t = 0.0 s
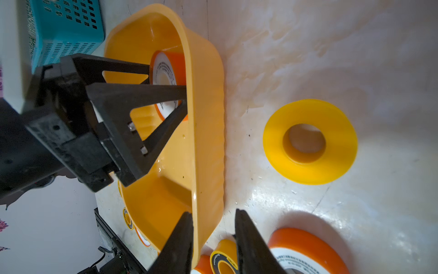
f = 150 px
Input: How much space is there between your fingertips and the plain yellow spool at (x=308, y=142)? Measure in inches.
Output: 3.8 inches
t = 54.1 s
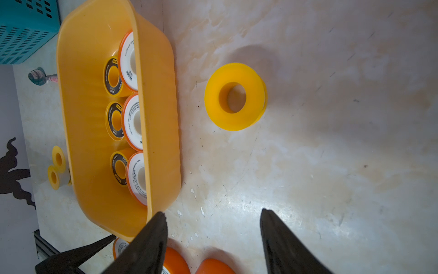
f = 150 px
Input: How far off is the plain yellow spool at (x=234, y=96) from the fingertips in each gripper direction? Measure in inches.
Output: right by 0.8 inches, then up by 1.8 inches, then forward by 4.1 inches
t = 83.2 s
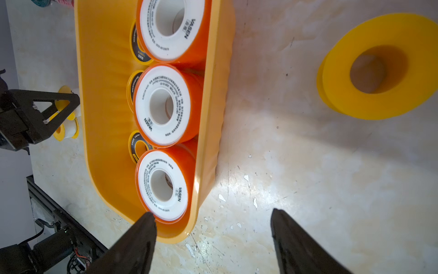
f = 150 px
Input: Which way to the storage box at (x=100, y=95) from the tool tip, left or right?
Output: left
